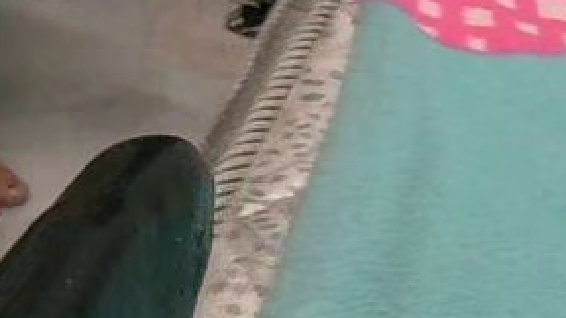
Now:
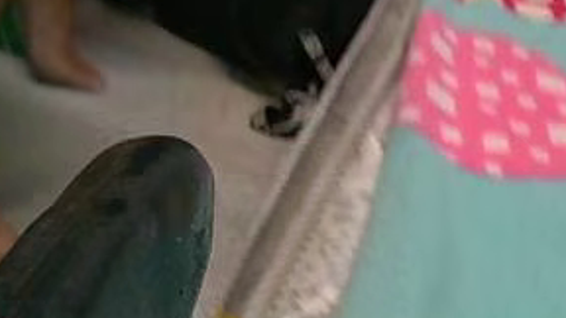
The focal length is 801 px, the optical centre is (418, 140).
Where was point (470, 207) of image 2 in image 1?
[451, 83]
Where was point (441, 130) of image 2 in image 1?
[418, 3]
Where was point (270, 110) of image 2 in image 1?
[246, 10]
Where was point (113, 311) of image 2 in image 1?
on the gripper
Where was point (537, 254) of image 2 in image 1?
[525, 132]
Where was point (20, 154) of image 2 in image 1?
out of view
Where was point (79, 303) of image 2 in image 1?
on the gripper
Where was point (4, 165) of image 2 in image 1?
out of view
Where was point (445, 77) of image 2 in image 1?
out of view
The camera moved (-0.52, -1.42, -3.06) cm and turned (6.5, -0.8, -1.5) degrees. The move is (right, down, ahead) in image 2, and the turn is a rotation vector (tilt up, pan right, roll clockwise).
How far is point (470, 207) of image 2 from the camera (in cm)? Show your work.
Match in image 1: (451, 83)
Lens distortion: small
Without the rotation = (451, 83) rotated by (-6.5, 0.8, 1.5) degrees = (462, 175)
Parallax in y = 175 - 207 = -32 px
Pixels from centre = 175 - 140 = 35 px
Depth = (focal length × move down - pixels from centre × move ahead) / parallax = (801 × (-1.42) - 35 × (-3.06)) / (-32) = (-1137.42 - (-107.1)) / (-32) = -1030.32 / (-32) = 32.2 cm
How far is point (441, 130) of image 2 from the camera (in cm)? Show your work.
Match in image 1: (418, 3)
Lens distortion: small
Without the rotation = (418, 3) rotated by (-6.5, 0.8, 1.5) degrees = (431, 95)
Parallax in y = 95 - 130 = -35 px
Pixels from centre = 95 - 140 = -45 px
Depth = (focal length × move down - pixels from centre × move ahead) / parallax = (801 × (-1.42) - (-45) × (-3.06)) / (-35) = (-1137.42 - 137.7) / (-35) = -1275.12 / (-35) = 36.4 cm
